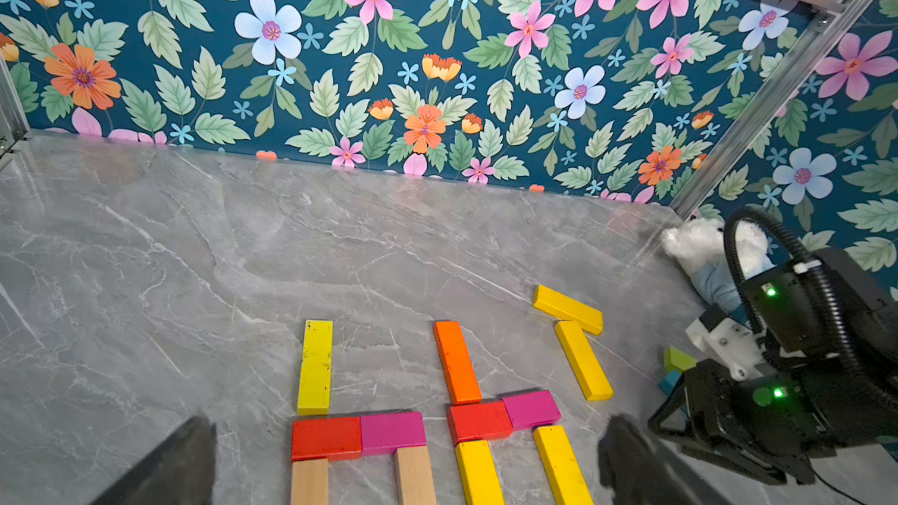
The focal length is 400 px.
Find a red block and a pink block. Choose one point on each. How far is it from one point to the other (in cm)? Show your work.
Red block: pixel (324, 438), depth ≈ 35.1 cm
Pink block: pixel (395, 430), depth ≈ 37.2 cm
Offset across the image ≈ 6.2 cm
Depth offset = 37.2 - 35.1 = 2.1 cm
Total distance = sqrt(offset across the image^2 + depth offset^2) = sqrt(6.2^2 + 2.1^2) = 6.5 cm
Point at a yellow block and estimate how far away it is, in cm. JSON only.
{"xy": [565, 477], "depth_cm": 37.8}
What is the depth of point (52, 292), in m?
0.40
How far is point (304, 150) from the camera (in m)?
0.66
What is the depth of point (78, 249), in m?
0.44
